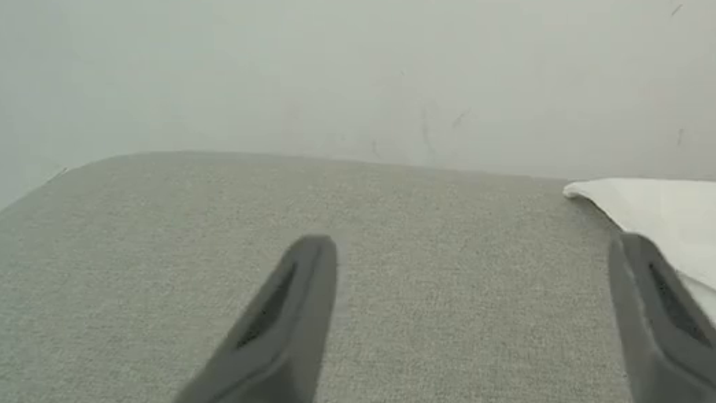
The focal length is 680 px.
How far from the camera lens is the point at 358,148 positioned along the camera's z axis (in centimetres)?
72.4

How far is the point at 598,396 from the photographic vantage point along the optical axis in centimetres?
29.5

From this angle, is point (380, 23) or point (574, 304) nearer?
point (574, 304)

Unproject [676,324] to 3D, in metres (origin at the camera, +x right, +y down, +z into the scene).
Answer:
(0.040, 0.016, 0.080)

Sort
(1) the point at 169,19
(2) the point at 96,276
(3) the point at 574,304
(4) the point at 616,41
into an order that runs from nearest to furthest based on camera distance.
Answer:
(3) the point at 574,304, (2) the point at 96,276, (4) the point at 616,41, (1) the point at 169,19

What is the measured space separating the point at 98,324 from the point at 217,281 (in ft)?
0.20

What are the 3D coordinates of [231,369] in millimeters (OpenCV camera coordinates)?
(-14, 19, 81)

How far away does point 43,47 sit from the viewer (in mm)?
755

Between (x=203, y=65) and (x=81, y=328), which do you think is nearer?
(x=81, y=328)

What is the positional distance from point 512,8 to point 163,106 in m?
0.38

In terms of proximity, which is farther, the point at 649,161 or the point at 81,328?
the point at 649,161

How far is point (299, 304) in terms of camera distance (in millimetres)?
90

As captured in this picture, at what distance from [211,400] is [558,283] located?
1.067ft

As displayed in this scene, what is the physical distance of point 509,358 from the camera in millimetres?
323

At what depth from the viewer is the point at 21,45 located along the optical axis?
761mm

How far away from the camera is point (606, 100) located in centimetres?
63.3

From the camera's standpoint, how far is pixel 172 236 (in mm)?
461

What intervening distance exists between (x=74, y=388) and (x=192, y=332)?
5.5 cm

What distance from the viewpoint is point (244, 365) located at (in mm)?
81

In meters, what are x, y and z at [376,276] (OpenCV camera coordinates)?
(0.011, 0.043, 0.398)

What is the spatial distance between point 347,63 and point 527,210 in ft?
0.97

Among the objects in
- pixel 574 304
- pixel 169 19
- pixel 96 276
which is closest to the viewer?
pixel 574 304

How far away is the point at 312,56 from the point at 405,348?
41.9 centimetres
